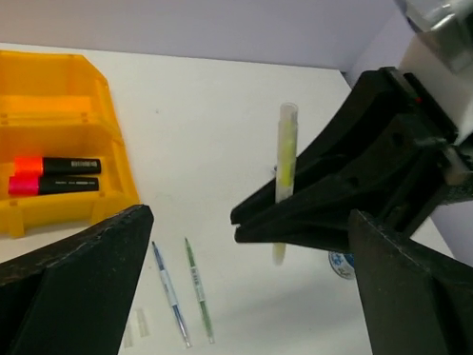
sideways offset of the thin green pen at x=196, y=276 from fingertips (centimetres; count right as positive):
-8.5
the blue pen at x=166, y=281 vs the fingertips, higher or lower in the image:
lower
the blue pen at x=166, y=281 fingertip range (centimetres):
37.9
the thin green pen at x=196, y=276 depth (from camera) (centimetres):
51.0
